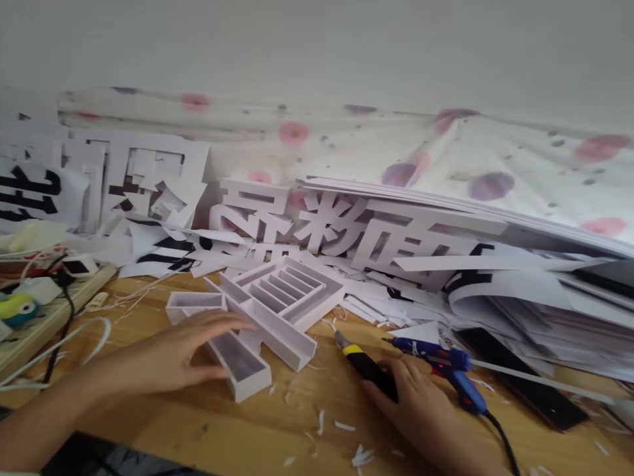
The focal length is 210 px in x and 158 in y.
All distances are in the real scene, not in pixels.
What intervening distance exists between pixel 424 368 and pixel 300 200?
558 millimetres

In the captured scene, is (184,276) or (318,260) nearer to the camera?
(184,276)

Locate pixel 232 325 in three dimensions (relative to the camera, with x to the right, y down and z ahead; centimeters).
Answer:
(-9.9, 13.5, 23.4)

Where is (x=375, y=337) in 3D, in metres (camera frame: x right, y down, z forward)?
(0.105, 0.242, 0.398)

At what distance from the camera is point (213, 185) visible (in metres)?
0.639

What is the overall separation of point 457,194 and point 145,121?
2.884 feet

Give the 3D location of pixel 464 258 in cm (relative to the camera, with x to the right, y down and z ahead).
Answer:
(29.8, 5.7, 46.7)

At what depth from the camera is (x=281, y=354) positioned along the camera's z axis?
1.073 ft

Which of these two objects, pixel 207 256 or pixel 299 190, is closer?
pixel 207 256

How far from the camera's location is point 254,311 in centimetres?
37.7

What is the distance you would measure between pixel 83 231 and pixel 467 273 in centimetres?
104.4

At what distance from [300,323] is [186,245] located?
16.97 inches

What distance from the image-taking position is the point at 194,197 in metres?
0.550

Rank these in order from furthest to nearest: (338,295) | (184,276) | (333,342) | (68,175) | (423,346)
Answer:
(68,175) > (184,276) > (338,295) > (333,342) > (423,346)

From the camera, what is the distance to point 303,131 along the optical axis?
52.5cm

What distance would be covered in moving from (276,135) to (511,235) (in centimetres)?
75.1

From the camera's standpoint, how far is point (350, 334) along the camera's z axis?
1.303 ft

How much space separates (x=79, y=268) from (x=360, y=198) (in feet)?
2.145

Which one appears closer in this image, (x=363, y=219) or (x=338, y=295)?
(x=338, y=295)

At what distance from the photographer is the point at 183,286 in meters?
0.438

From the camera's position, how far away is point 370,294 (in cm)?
50.0

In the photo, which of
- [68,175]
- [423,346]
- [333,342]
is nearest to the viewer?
[423,346]

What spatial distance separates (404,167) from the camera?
0.558m
